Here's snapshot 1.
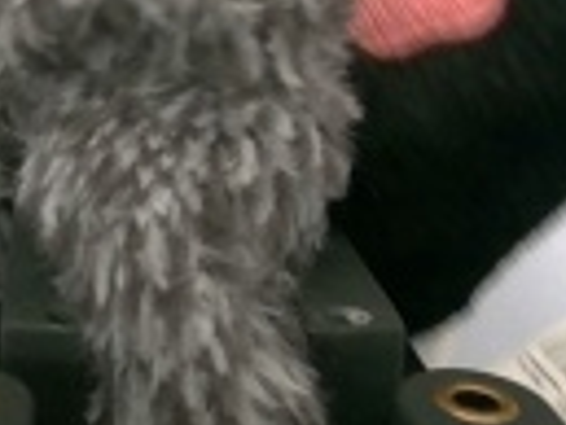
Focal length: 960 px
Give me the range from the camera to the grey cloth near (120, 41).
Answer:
83 millimeters
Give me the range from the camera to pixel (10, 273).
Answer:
84 millimeters
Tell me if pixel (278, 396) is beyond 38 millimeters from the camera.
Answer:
Yes
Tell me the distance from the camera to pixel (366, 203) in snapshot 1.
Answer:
98 millimeters
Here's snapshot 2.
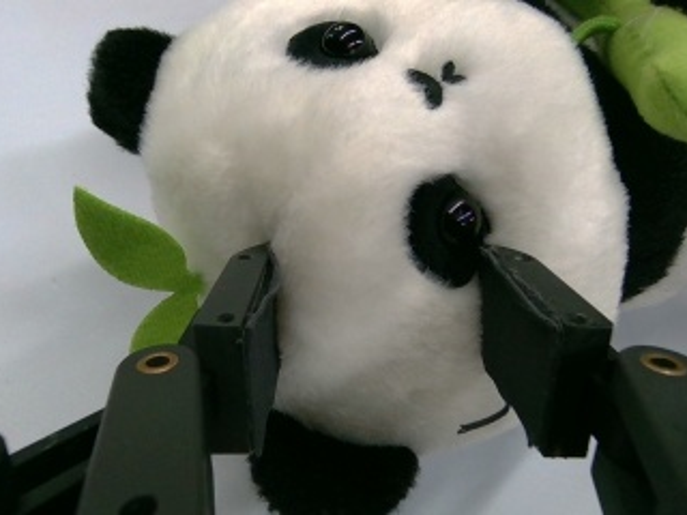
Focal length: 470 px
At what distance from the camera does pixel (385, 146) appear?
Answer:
105 millimeters
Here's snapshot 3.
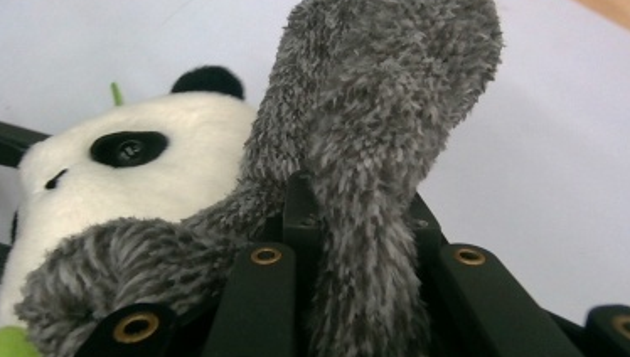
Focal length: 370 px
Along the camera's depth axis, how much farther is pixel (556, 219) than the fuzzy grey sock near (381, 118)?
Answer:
118 millimeters
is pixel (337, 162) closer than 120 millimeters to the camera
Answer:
Yes
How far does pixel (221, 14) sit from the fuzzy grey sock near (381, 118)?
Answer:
255 millimeters
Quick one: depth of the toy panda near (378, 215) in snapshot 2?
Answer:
106 millimeters
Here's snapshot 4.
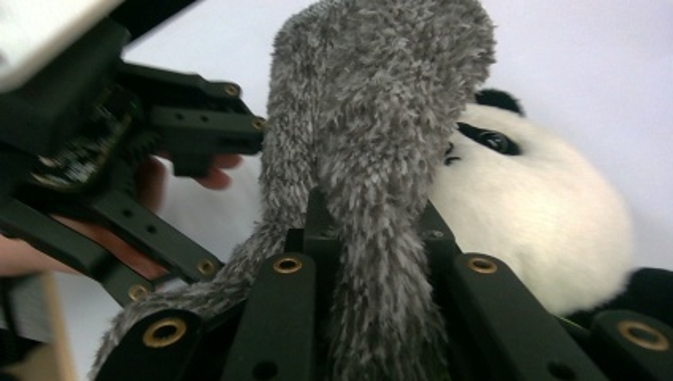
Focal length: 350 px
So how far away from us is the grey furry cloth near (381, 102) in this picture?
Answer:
86 millimeters
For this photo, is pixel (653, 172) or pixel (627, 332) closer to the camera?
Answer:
Pixel (627, 332)
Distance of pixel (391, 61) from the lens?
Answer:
91 millimeters
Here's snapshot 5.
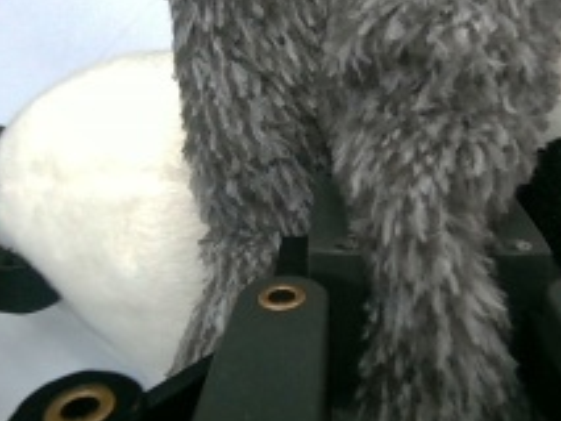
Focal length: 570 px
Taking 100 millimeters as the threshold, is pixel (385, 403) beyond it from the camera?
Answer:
No
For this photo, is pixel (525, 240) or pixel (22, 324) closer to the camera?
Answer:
Pixel (525, 240)
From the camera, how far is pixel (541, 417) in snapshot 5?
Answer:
69 millimeters
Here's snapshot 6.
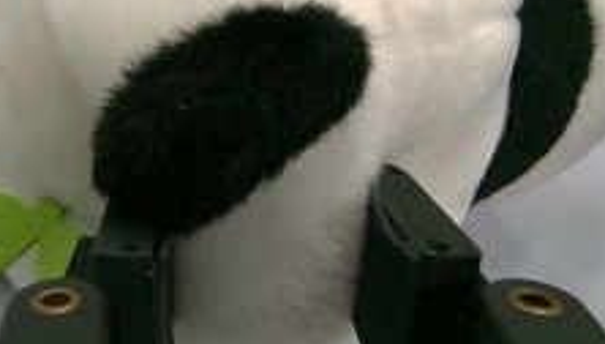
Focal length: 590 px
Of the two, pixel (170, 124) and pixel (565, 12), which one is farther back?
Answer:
Pixel (565, 12)
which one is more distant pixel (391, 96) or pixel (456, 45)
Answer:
Pixel (456, 45)
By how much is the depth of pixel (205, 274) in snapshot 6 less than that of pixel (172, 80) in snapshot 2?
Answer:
28 millimeters
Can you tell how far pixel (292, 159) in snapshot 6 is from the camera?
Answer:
88 millimeters
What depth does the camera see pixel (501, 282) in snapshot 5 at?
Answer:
76 millimeters
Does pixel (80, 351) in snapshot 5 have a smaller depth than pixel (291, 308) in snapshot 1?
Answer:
No
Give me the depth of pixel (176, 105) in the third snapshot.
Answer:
168 millimeters
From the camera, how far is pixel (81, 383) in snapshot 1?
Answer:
78 millimeters
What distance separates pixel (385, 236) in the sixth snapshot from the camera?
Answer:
87 millimeters
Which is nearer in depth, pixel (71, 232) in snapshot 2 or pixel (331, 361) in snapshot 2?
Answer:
Pixel (331, 361) in snapshot 2
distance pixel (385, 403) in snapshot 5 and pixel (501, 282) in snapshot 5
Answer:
22 millimeters
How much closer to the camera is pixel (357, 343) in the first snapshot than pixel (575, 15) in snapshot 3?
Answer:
169 millimeters
